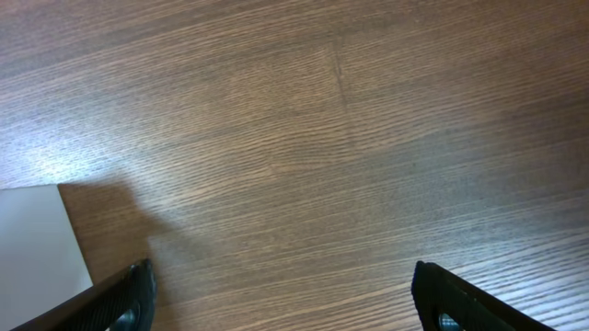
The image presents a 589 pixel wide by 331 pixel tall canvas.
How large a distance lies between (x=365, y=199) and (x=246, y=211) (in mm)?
106

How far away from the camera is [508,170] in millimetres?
261

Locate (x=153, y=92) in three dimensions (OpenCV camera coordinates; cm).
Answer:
(-12.3, -6.4, 26.3)

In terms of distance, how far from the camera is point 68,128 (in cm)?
26.4

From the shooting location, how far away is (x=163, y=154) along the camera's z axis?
0.865 feet

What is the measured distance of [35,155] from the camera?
10.42 inches

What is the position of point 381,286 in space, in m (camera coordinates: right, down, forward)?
(0.079, 0.108, 0.263)

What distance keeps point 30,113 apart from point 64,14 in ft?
0.308

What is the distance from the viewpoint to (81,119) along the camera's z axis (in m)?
0.264

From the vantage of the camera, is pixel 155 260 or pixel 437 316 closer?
pixel 437 316

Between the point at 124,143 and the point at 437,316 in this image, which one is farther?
the point at 124,143

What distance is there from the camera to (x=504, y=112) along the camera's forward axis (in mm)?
260

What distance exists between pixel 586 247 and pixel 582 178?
61 millimetres

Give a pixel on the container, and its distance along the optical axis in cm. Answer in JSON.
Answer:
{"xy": [33, 248], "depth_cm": 21.8}

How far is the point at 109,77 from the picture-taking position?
263 mm

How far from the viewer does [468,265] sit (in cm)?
26.2

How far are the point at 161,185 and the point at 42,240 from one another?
0.094 metres
